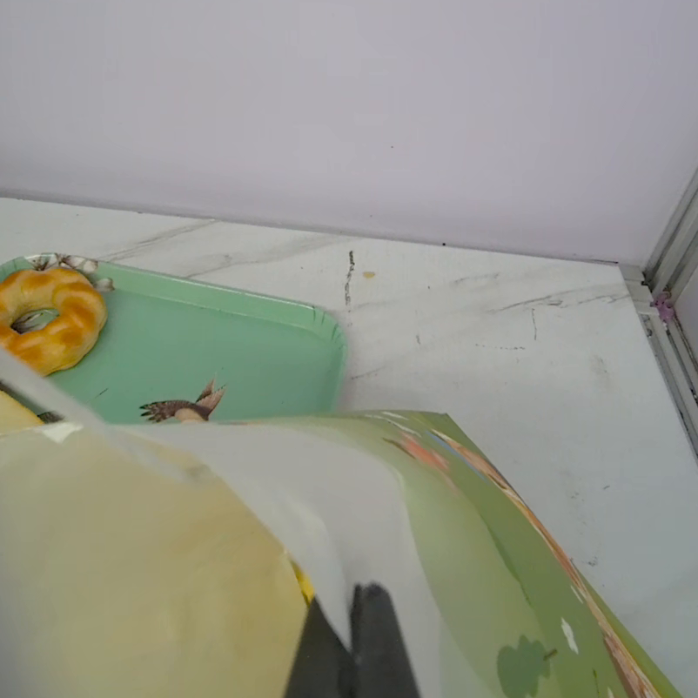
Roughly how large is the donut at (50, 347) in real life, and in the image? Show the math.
Physical span ≈ 8.0 cm
Edge pixels: (8, 350), (76, 270)
Span in the image = √((76 − 8)² + (350 − 270)²) = 105 px
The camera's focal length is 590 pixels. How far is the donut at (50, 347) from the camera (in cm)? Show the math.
Depth = focal length × physical span ÷ span in the image = 590 × 8.0 ÷ 105 = 45.0 cm
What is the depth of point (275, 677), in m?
0.180
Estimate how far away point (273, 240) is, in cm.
57.9
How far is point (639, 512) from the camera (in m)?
0.414
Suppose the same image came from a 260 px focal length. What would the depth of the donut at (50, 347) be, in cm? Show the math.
Depth = focal length × physical span ÷ span in the image = 260 × 8.0 ÷ 105 = 19.8 cm
